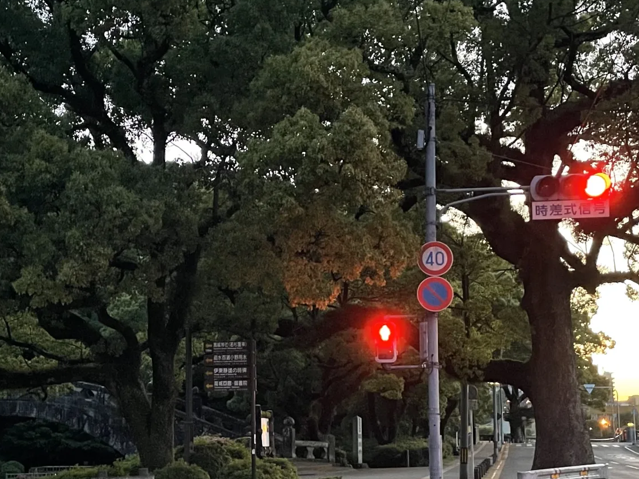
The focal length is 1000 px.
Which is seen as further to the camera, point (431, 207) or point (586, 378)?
point (586, 378)

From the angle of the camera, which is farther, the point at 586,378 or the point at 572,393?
the point at 586,378

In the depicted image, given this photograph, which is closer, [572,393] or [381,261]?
[381,261]

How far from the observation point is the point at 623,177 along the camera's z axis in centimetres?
2304

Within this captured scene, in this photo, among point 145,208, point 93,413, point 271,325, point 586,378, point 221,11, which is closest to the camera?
point 145,208

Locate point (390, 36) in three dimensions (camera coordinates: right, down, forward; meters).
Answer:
(1.19, -3.52, 18.21)

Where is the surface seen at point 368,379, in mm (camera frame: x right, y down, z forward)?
(2150, 6334, 45643)

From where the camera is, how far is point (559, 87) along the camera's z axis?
925 inches

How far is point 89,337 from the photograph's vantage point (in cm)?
1876

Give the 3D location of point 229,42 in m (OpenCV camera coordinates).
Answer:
(-1.58, -3.41, 17.67)

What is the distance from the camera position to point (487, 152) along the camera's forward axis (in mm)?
21584

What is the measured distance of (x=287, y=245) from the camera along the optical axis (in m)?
16.1

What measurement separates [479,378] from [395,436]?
36.3 meters

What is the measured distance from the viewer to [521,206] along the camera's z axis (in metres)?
26.8

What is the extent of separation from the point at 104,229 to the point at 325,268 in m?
3.80

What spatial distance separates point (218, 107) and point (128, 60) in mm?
1758

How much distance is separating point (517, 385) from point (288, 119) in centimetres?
1285

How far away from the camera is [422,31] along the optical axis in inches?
744

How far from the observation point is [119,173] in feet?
52.1

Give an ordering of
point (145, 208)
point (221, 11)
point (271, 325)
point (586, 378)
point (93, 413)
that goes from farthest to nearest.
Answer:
point (586, 378) → point (93, 413) → point (271, 325) → point (221, 11) → point (145, 208)

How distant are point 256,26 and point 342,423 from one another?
45207 mm

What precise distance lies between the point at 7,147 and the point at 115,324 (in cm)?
497

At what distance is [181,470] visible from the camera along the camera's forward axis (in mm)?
17546
